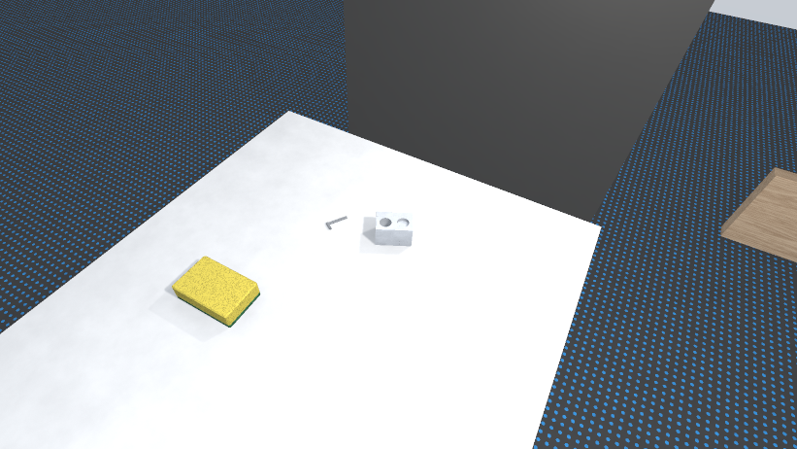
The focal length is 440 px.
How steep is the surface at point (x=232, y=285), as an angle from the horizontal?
0°
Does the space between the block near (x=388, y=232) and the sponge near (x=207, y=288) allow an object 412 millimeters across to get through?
no
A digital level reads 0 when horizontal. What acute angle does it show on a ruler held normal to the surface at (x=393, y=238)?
0°
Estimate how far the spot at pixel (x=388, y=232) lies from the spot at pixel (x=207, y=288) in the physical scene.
314 millimeters
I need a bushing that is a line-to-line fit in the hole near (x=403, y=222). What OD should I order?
22 millimeters
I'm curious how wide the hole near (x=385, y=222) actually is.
22 millimeters
